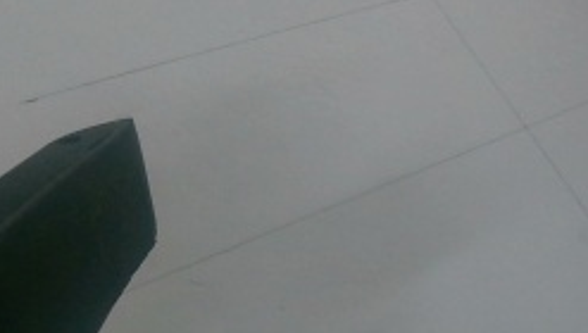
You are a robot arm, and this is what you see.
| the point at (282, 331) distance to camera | 18.6 cm |
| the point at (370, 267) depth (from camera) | 19.8 cm |
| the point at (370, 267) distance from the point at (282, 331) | 4.1 cm |
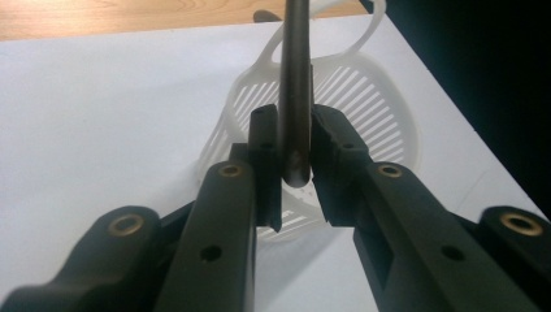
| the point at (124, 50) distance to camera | 22.3 cm |
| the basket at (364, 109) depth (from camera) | 22.3 cm |
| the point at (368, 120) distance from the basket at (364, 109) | 0.9 cm |
